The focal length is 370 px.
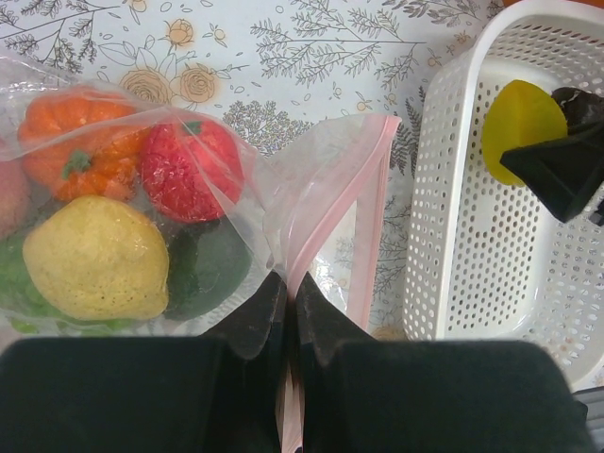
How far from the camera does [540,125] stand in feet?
1.009

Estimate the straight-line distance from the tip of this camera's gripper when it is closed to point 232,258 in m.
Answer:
0.141

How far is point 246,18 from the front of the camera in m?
0.295

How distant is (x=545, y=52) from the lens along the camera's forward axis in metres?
0.351

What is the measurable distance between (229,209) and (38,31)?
0.593 feet

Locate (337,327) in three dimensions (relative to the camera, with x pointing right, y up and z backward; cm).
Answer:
(1.0, -2.2, -8.4)

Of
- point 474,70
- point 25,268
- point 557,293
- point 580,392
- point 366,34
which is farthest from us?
point 580,392

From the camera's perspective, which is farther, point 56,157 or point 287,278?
point 56,157

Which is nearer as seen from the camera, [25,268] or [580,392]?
[25,268]

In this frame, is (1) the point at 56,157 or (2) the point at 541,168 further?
(2) the point at 541,168

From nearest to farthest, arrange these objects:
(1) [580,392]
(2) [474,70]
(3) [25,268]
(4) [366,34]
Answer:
(3) [25,268]
(2) [474,70]
(4) [366,34]
(1) [580,392]

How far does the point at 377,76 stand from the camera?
0.340 meters

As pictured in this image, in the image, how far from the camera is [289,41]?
0.309m

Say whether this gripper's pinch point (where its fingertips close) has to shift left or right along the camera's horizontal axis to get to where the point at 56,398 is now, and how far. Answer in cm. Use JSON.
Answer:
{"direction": "left", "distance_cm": 1.8}

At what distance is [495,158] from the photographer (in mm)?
334

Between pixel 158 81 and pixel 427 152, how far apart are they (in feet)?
0.769

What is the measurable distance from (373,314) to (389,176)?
5.57 inches

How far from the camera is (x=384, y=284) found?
1.253ft

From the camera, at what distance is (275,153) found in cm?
32.2

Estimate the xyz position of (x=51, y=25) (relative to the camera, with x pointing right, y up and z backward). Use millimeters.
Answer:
(-170, 143, -256)

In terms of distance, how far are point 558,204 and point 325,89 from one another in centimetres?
20.9

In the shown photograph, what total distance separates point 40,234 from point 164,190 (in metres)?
0.076

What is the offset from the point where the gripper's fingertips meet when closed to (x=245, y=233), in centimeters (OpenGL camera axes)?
(-3.5, 1.5, -12.9)

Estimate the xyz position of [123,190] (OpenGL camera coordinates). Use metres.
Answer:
(-0.113, 0.026, -0.243)

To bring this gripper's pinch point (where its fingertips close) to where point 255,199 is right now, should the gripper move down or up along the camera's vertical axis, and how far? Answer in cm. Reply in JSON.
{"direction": "up", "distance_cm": 4.0}

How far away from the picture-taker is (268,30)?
0.302 meters

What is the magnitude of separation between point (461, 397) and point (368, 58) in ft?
1.155
